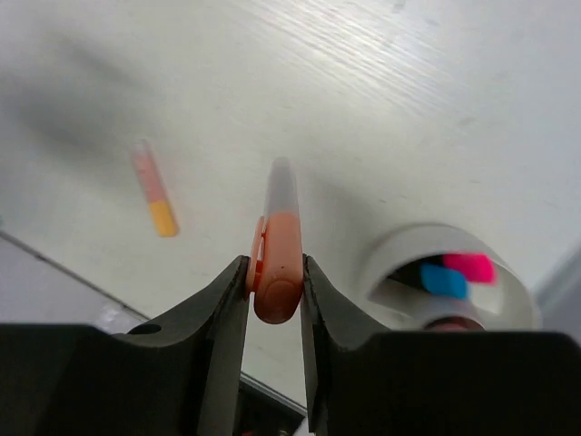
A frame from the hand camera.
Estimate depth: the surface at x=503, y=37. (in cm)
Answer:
Depth: 31.6 cm.
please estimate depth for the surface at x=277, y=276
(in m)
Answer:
Estimated at 0.119 m.
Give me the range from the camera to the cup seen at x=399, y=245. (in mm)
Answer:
Its depth is about 342 mm.
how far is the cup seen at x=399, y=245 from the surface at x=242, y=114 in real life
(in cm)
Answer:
roughly 21.1 cm
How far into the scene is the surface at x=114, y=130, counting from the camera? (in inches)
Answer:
Looks like 16.1 in.
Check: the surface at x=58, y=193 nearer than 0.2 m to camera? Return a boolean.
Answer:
False
